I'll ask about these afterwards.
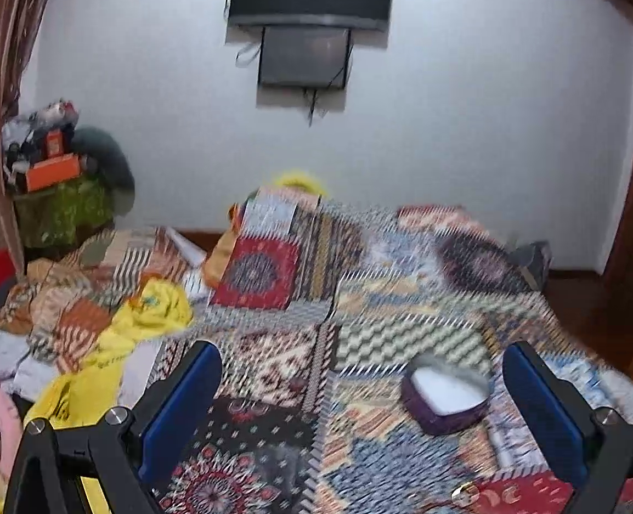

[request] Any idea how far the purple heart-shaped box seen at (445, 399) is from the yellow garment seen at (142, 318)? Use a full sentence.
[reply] The distance from the purple heart-shaped box seen at (445, 399) to the yellow garment seen at (142, 318) is 51.9 cm.
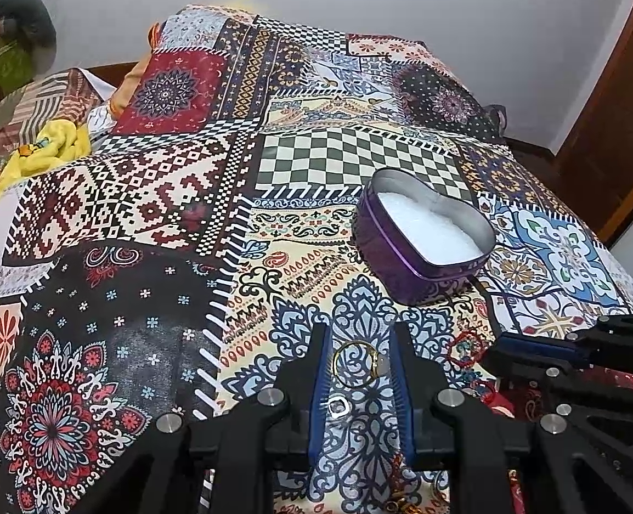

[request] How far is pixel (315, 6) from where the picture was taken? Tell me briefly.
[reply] The camera's distance to pixel (315, 6) comes out to 112.9 cm.
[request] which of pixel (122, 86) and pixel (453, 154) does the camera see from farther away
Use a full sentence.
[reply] Given pixel (122, 86) and pixel (453, 154), the farther one from the lens is pixel (122, 86).
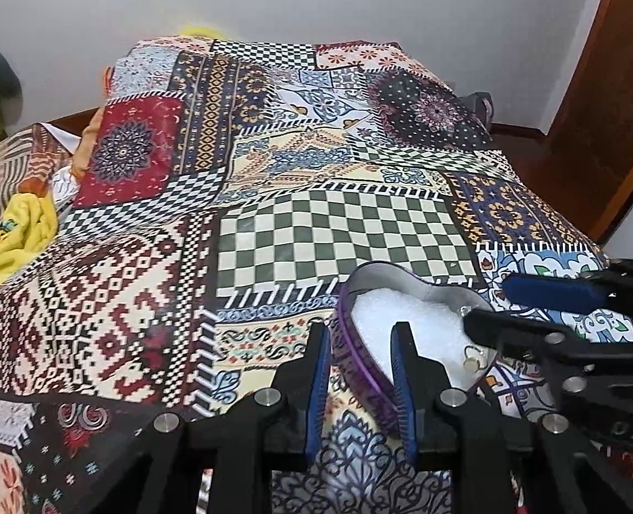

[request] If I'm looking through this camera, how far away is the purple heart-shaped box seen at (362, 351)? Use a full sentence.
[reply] From where the picture was taken, the purple heart-shaped box seen at (362, 351) is about 16.1 cm away.
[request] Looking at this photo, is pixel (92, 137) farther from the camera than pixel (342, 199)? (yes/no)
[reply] yes
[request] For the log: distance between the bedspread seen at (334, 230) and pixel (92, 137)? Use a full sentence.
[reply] As the crow flies, the bedspread seen at (334, 230) to pixel (92, 137) is 50.2 cm.
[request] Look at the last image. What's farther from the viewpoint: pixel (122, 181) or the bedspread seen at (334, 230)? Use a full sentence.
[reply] Comparing pixel (122, 181) with the bedspread seen at (334, 230), the object at greater depth is pixel (122, 181).
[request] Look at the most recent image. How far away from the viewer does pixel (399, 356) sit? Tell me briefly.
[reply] Pixel (399, 356) lies at roughly 9.9 cm from the camera.
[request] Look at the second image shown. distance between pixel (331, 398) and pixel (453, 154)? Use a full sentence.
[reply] Pixel (453, 154) lies at a distance from pixel (331, 398) of about 30.8 cm.
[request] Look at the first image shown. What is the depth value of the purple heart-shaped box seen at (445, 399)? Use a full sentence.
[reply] The camera is separated from the purple heart-shaped box seen at (445, 399) by 30.7 cm.
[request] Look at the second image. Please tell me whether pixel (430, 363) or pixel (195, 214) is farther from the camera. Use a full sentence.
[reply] Measured from the camera, the farther of pixel (430, 363) and pixel (195, 214) is pixel (195, 214).
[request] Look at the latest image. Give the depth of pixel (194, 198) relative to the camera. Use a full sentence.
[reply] From where the picture was taken, pixel (194, 198) is about 37.8 cm away.
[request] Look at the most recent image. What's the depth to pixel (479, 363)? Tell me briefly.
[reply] Pixel (479, 363) lies at roughly 16.6 cm from the camera.
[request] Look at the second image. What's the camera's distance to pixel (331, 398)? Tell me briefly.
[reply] Pixel (331, 398) is at a depth of 16.0 cm.
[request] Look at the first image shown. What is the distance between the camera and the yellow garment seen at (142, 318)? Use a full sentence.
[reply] In camera coordinates, the yellow garment seen at (142, 318) has a depth of 55.8 cm.
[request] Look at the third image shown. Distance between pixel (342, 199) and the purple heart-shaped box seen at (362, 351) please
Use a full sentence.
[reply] The real-world distance between pixel (342, 199) and the purple heart-shaped box seen at (362, 351) is approximately 15.4 cm.
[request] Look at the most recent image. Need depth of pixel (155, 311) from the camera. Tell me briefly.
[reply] Pixel (155, 311) sits 21.1 cm from the camera.
